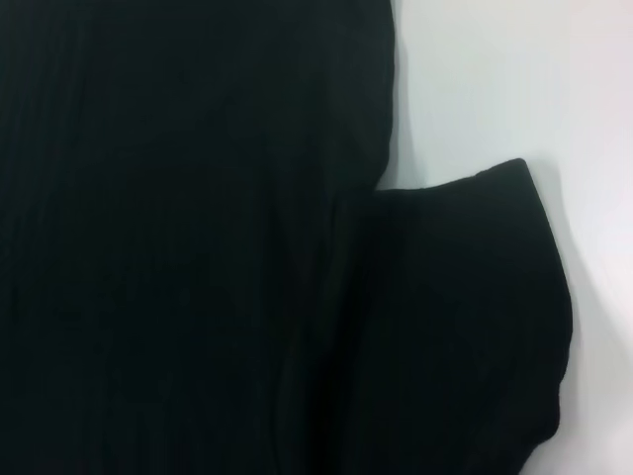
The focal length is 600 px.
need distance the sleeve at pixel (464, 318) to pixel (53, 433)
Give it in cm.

Roughly 20.1 centimetres in a straight line.

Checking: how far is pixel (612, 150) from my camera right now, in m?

I'd say 0.217 metres.

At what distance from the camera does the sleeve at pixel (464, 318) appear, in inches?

Close to 8.5 inches.

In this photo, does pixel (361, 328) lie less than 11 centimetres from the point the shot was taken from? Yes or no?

no

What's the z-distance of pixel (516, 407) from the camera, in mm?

Maybe 198 millimetres.

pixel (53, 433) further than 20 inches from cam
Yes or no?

no

